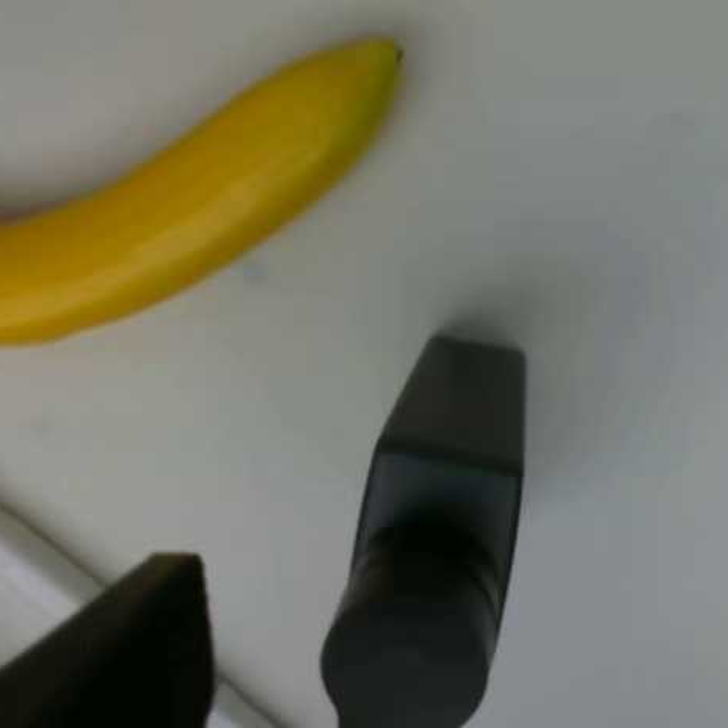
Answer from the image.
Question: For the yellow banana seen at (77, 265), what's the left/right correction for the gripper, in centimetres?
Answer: left by 12.2 centimetres

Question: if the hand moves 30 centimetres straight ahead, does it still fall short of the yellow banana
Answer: no

